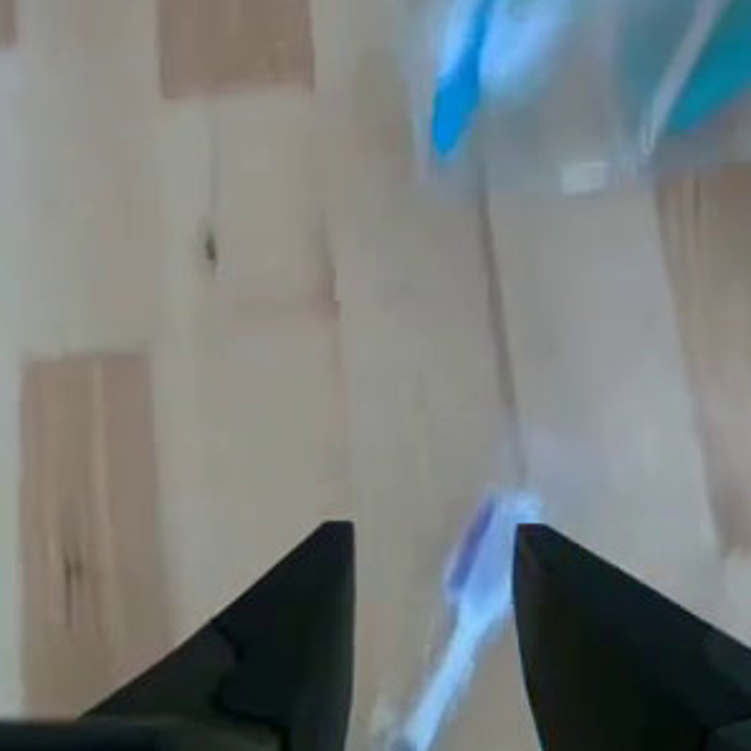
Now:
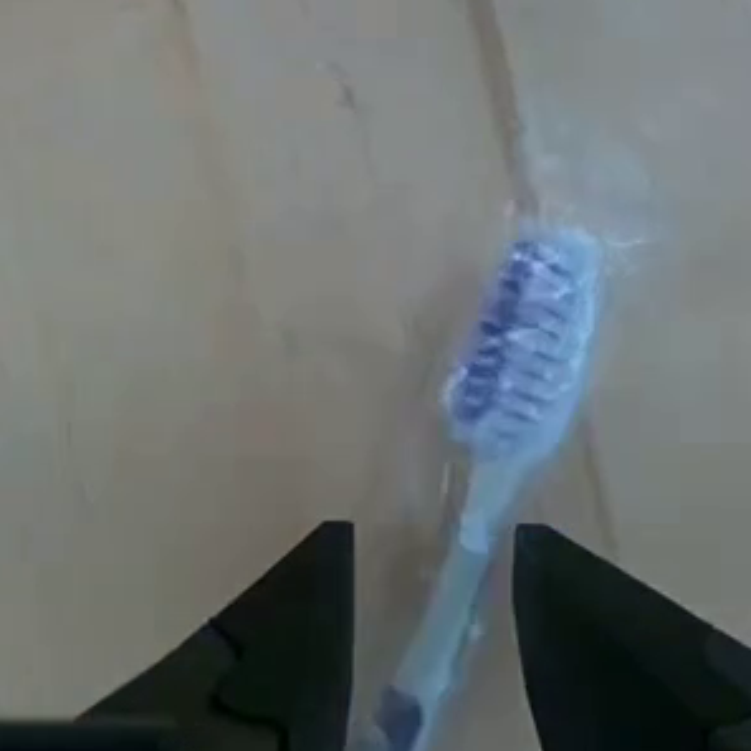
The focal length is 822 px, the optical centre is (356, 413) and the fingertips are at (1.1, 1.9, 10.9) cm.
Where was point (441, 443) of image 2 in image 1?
[439, 603]
